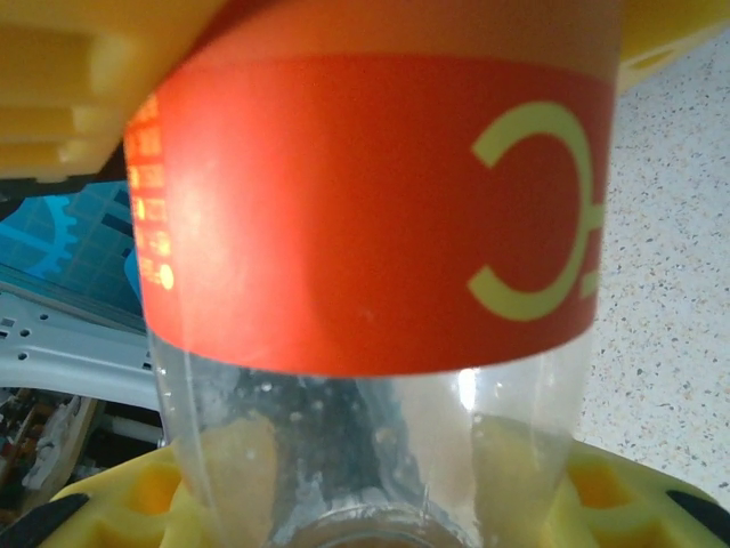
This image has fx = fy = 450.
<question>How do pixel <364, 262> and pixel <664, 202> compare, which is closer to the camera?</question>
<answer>Pixel <364, 262>.</answer>
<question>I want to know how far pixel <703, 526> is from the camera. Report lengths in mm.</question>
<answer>Roughly 55 millimeters.</answer>
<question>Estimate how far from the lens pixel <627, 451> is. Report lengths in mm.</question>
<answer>Roughly 268 millimeters.</answer>
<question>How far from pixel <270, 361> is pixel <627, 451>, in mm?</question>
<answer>Roughly 291 millimeters.</answer>
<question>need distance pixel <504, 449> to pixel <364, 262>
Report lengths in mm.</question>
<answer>Roughly 37 millimeters.</answer>
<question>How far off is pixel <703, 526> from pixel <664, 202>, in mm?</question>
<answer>Roughly 327 millimeters.</answer>
